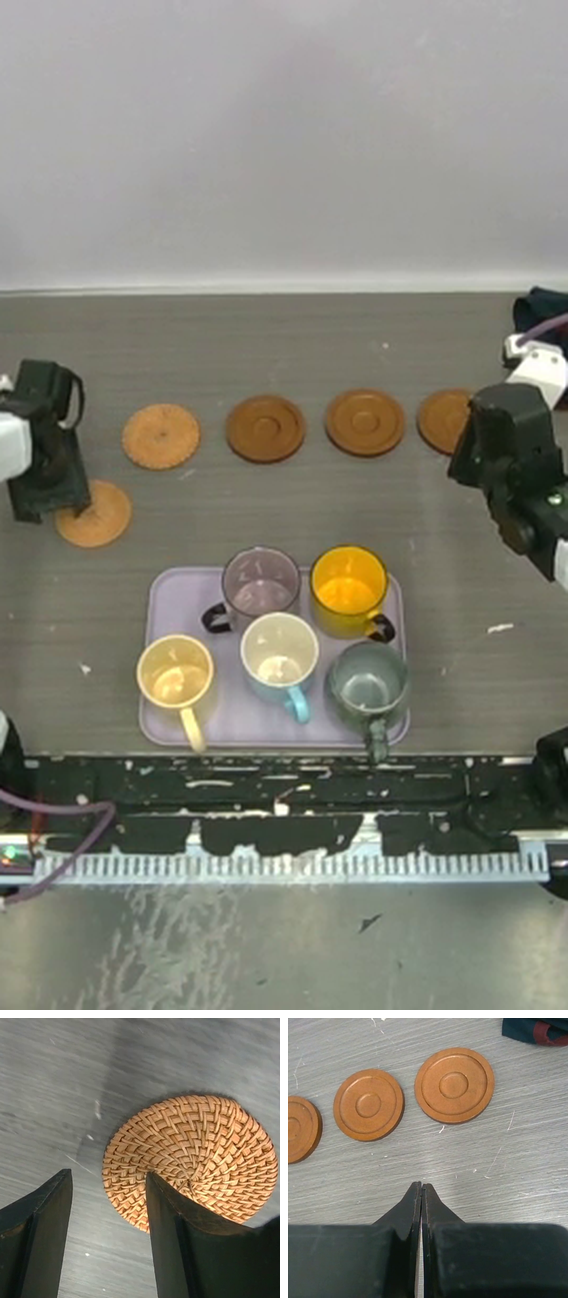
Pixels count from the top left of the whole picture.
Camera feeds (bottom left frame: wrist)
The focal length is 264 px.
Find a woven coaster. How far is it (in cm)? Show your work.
Pixel: (190, 1160)
Endpoints: (102, 1170), (275, 1153)
Apparent size = sqrt((275 - 102)**2 + (1170 - 1153)**2) = 174 px
Actual size ~ 9.4 cm
Distance = focal length * actual size / apparent size = 264 * 9.4 / 174 = 14.3 cm
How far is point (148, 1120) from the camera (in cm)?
13.7
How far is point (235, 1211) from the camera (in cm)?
15.6
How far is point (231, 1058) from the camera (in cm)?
12.2
